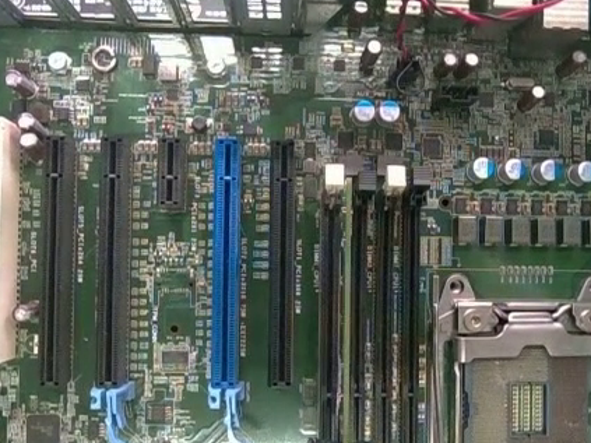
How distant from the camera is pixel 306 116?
0.216 meters

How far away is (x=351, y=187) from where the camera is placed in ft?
0.677

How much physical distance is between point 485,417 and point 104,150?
0.176m

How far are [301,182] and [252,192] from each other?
1.9 centimetres

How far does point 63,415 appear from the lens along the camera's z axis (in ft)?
0.669

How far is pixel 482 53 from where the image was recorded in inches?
8.67

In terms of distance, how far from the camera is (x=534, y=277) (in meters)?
0.213

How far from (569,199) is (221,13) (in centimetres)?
15.2

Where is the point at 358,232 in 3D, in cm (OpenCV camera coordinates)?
(2.4, 0.4, 21.0)

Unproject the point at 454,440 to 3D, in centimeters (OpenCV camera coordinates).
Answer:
(6.1, 8.4, 20.4)

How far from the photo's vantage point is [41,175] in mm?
211

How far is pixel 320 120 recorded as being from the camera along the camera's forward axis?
21.6 cm

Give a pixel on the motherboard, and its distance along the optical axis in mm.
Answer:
[173,316], 208 mm

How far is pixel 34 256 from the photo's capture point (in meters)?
0.208

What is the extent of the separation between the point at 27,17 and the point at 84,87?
0.103 feet
